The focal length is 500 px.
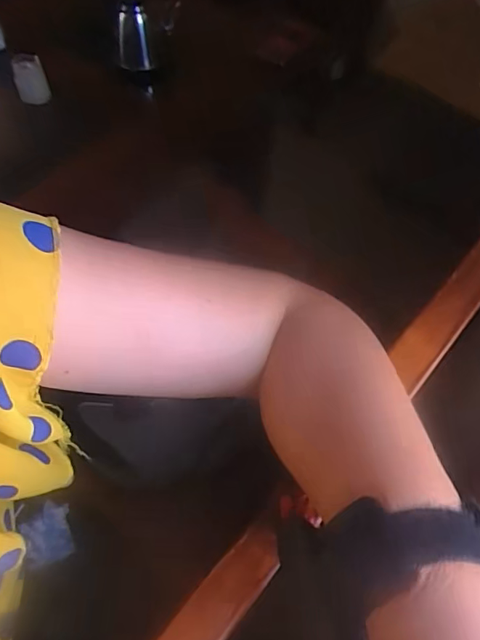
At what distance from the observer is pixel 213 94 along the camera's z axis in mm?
1340

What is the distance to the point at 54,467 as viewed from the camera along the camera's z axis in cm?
28.6

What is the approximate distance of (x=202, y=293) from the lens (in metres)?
0.267

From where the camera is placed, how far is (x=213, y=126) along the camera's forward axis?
1.556 meters

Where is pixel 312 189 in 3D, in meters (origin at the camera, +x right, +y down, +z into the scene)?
(0.299, -0.537, 2.067)

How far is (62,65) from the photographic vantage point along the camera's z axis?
3.966ft

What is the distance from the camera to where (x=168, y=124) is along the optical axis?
1.484 m

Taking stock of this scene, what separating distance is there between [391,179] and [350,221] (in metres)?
0.261

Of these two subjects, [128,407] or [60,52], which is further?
[60,52]

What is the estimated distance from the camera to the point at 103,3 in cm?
110.0

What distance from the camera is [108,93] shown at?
3.955 feet

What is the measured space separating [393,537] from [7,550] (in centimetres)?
17.5

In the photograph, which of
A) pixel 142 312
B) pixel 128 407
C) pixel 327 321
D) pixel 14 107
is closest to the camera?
pixel 142 312

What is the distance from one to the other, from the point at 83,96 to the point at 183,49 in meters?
0.280

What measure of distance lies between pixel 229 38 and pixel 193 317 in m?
1.093

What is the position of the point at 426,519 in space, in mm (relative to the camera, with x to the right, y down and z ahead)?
(75, 80, 203)

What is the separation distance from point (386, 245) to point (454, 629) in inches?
82.04

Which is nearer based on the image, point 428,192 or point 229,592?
point 229,592

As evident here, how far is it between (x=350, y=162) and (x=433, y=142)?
326 mm

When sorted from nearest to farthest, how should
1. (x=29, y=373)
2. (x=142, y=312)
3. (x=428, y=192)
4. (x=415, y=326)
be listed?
(x=29, y=373)
(x=142, y=312)
(x=415, y=326)
(x=428, y=192)

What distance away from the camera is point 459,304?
1.157ft

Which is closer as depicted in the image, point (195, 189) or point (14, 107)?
point (14, 107)

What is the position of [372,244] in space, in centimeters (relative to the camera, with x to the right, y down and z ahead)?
(57.1, -32.6, 216.4)
